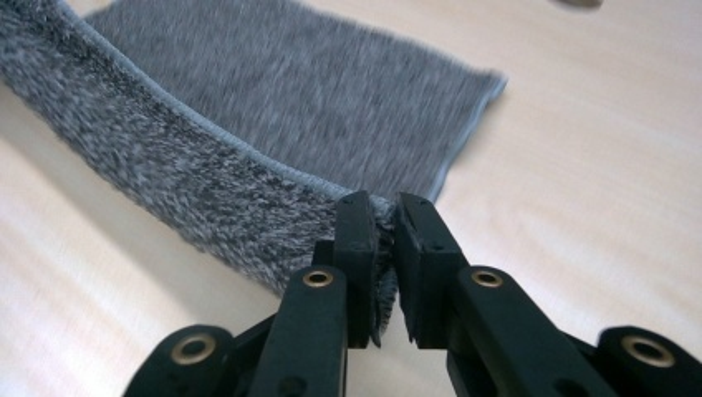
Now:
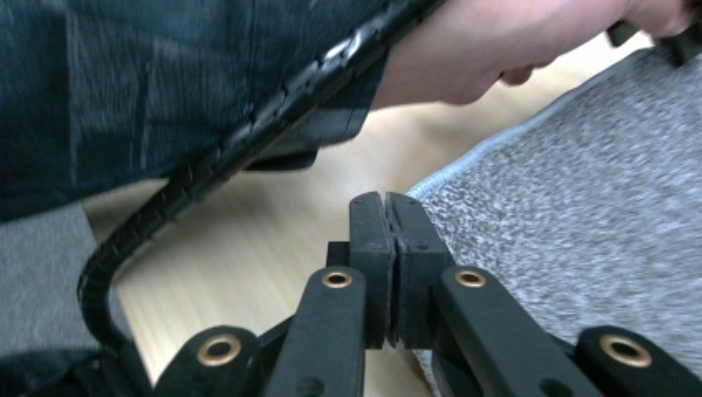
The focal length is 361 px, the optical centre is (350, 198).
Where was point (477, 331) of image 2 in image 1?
on the gripper
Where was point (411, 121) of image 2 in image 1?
out of view
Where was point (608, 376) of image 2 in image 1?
on the gripper
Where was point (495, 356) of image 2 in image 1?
on the gripper
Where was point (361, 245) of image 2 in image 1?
on the gripper
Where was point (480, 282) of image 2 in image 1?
on the gripper
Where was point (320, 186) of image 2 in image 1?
out of view
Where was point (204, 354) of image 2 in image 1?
on the gripper
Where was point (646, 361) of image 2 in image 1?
on the gripper
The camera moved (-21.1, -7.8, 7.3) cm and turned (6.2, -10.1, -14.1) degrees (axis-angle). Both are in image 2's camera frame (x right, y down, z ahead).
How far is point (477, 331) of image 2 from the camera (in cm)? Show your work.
In image 1: it moves with the camera, so can't triangulate
Depth by eye ≈ 5.7 cm
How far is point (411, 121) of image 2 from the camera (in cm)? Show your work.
In image 1: out of view, so can't triangulate
Depth by eye ≈ 21.6 cm
